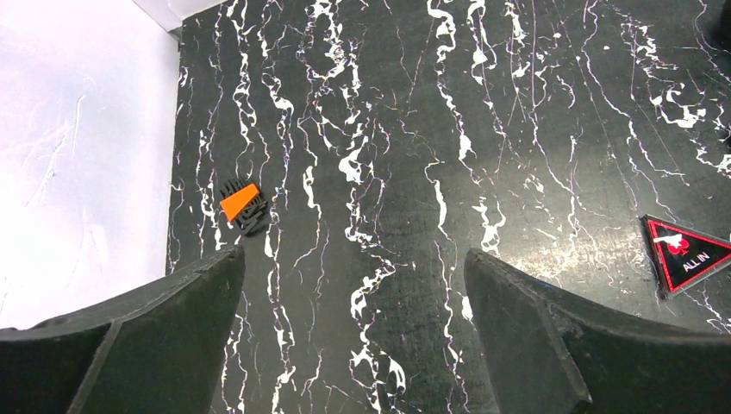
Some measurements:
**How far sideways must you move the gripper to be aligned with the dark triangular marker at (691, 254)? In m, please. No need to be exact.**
right: 0.26 m

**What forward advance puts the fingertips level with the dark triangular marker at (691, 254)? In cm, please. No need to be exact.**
8 cm

